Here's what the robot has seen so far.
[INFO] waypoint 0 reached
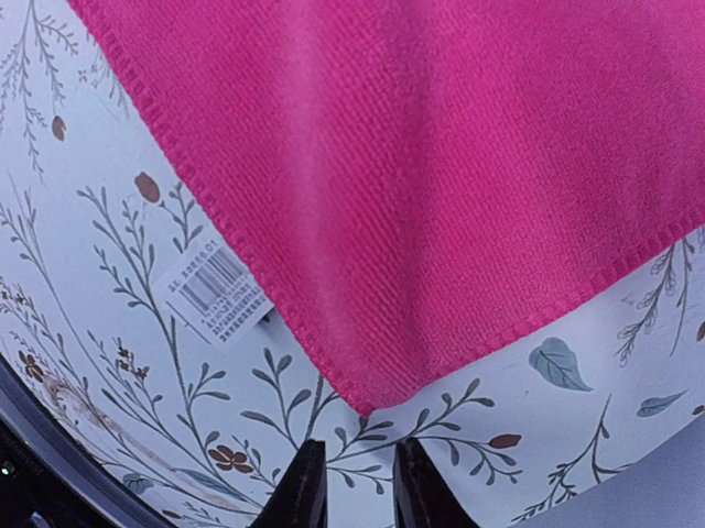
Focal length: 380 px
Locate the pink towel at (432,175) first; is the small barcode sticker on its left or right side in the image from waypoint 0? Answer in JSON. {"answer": "left"}
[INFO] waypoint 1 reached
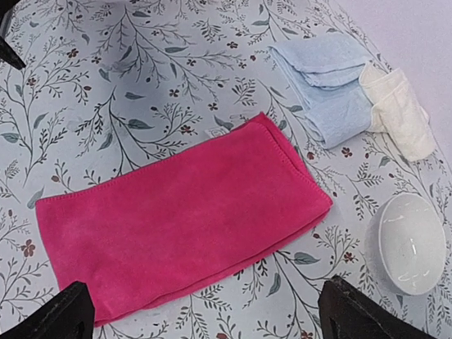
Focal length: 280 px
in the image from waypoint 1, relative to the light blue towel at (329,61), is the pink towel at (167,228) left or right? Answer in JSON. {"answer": "left"}
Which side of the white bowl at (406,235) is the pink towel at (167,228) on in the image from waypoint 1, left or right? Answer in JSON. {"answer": "left"}
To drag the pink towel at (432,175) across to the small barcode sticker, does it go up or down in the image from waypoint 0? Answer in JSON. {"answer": "down"}
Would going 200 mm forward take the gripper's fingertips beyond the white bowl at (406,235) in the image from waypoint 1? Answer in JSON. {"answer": true}
